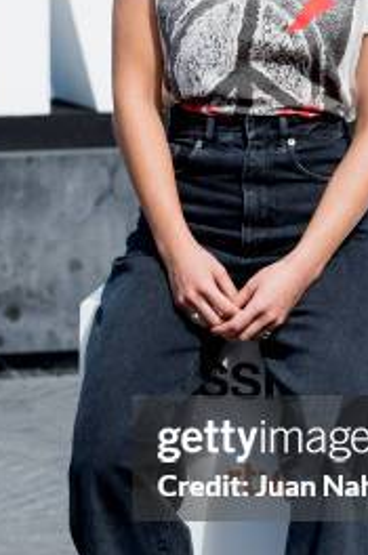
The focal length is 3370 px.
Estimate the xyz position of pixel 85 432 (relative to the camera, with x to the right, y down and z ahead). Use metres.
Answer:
(-0.16, 0.26, 5.61)

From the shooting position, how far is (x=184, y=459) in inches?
224

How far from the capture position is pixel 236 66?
18.9ft

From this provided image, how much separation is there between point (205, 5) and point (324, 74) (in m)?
0.24

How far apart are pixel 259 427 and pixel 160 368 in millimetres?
230

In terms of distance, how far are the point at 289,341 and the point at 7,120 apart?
4.13m

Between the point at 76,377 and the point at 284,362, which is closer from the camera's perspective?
the point at 284,362

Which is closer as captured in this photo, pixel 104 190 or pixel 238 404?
pixel 238 404

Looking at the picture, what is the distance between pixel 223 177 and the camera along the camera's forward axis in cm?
575

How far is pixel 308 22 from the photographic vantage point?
576 cm

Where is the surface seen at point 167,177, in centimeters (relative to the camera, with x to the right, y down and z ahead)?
(-3, -17, 575)

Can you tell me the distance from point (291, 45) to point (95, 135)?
4.03 meters

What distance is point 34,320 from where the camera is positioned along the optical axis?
9.60 meters

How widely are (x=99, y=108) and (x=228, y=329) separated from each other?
14.0 ft

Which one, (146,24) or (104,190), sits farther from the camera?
(104,190)

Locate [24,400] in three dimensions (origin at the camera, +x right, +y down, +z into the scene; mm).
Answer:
(-444, 342, 9389)

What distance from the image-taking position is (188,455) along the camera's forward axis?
5.71 meters

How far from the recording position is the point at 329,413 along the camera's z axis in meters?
5.57

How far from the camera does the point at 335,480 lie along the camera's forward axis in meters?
5.54

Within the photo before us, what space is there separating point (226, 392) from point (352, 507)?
36 cm

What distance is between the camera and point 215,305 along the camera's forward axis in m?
5.60
